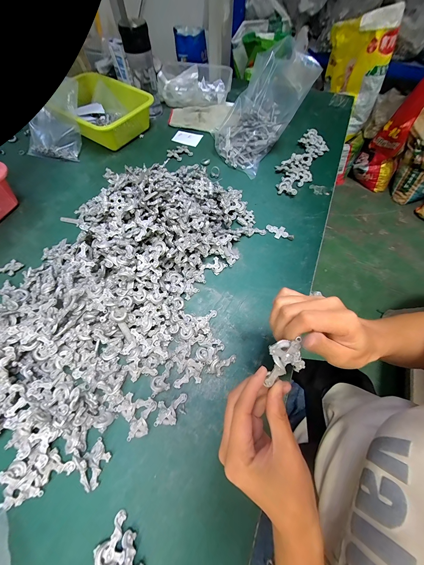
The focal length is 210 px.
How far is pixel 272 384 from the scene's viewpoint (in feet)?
0.623

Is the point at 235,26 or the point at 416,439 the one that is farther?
the point at 235,26

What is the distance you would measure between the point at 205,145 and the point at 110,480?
0.692 metres

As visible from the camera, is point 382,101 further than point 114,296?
Yes

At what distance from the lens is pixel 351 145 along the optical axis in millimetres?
1503

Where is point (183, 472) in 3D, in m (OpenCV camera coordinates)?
(-0.036, 0.238, 0.269)

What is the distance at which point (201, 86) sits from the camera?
2.272 feet

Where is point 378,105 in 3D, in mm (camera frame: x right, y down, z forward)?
(1177, -1254, 1523)

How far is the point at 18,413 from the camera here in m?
0.279

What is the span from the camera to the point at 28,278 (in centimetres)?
35.8

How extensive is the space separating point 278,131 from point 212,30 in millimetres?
426

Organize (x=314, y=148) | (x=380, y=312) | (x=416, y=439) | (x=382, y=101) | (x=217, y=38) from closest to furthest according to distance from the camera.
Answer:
1. (x=416, y=439)
2. (x=314, y=148)
3. (x=217, y=38)
4. (x=380, y=312)
5. (x=382, y=101)

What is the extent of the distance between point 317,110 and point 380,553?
2.938ft

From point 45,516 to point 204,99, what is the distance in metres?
0.974

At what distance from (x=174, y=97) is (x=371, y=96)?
4.881 feet

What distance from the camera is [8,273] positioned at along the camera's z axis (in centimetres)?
39.8

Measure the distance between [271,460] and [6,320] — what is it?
400 mm

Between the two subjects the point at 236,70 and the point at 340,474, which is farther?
the point at 236,70

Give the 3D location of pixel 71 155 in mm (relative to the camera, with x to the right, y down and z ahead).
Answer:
(-364, -328, 557)

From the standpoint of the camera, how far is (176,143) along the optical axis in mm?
589

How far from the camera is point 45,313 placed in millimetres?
321

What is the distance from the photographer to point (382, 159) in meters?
1.492

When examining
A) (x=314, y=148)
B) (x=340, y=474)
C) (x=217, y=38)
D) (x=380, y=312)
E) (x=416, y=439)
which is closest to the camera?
(x=416, y=439)
